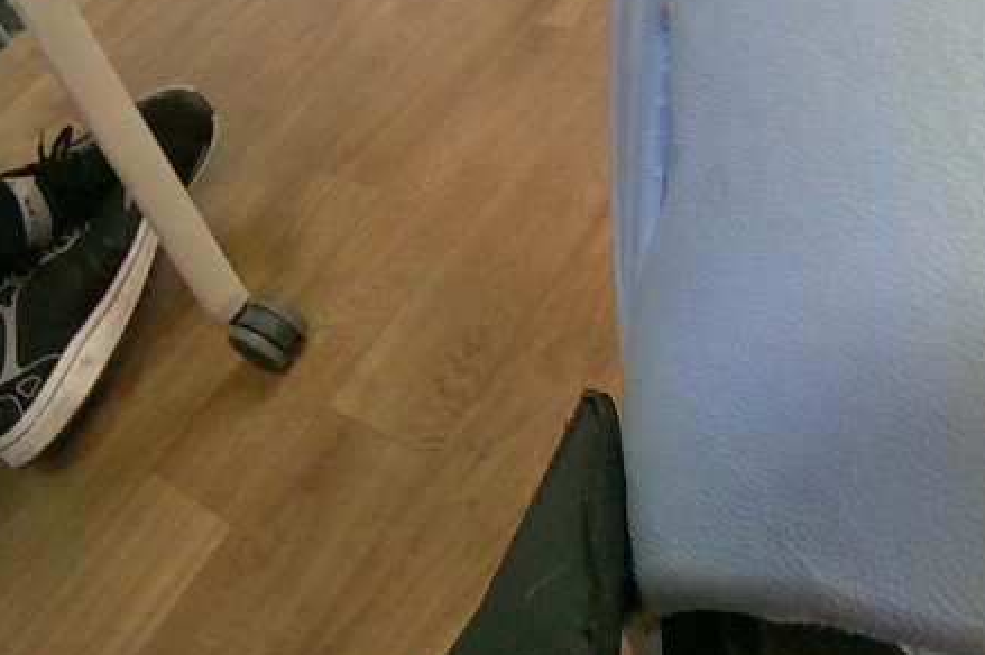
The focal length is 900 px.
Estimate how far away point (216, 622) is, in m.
0.617
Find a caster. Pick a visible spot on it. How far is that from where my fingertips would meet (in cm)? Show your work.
Where the fingertips would meet: pixel (629, 418), depth ≈ 10.2 cm
Caster: pixel (270, 330), depth ≈ 73.3 cm
Forward = object depth − fingertip depth = 73.3 − 10.2 = 63.1 cm
Right of the fingertips ≈ -23.9 cm
Down from the fingertips ≈ 6.1 cm
Distance = √(forward² + right² + down²) = √(63.1² + (-23.9)² + 6.1²) = 67.7 cm
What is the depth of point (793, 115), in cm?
6.8
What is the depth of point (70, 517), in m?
0.750
